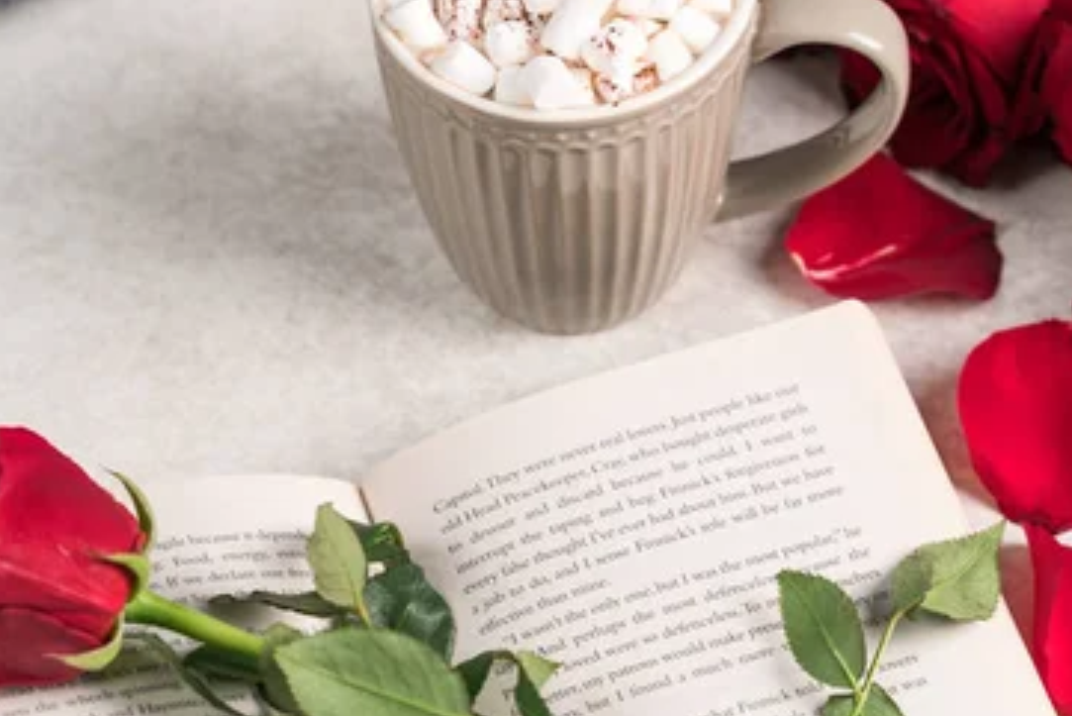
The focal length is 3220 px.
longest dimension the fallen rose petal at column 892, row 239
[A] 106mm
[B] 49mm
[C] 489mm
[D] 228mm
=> [B] 49mm
